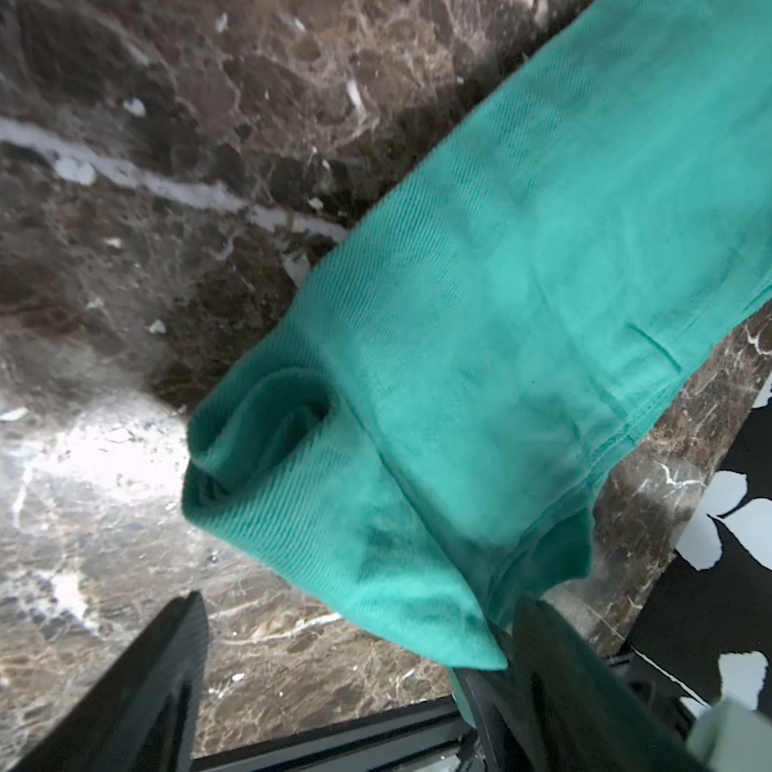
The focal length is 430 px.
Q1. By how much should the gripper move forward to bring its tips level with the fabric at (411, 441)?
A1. Something like 8.6cm.

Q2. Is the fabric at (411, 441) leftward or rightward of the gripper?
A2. Right, no doubt.

